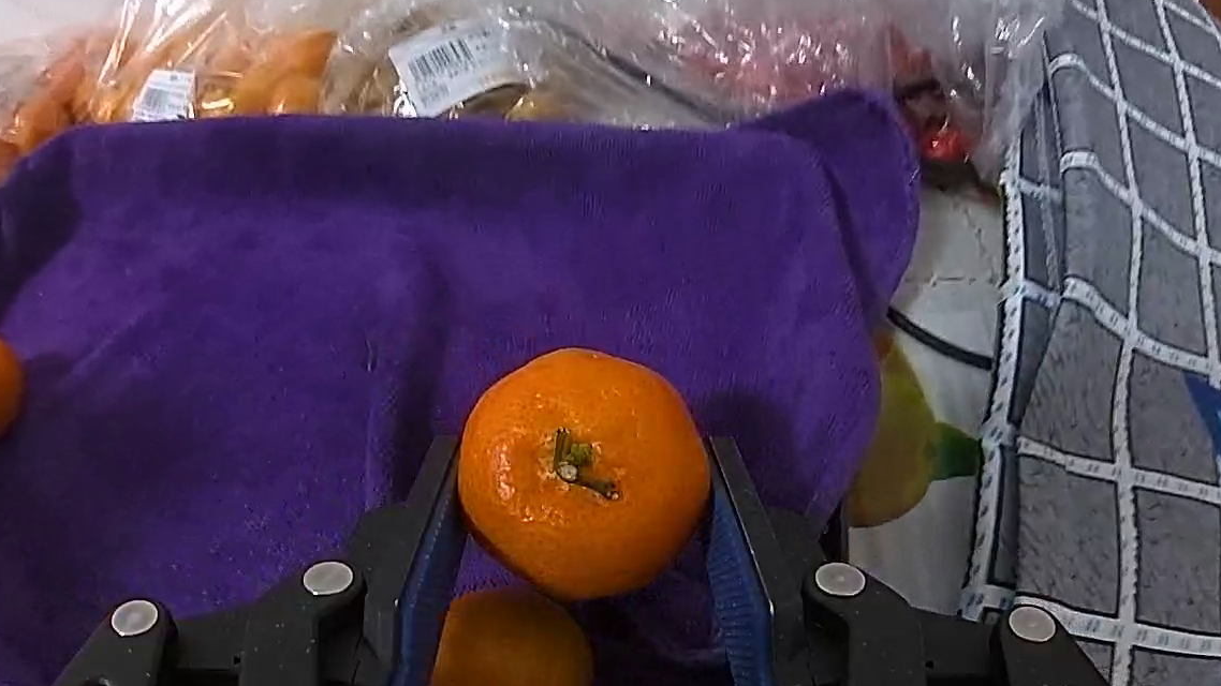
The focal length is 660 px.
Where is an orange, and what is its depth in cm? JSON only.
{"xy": [579, 458], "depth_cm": 9.6}
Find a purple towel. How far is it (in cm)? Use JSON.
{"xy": [246, 317], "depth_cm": 19.4}
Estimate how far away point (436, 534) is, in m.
0.088
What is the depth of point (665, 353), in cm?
17.5
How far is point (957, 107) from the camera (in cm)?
18.8
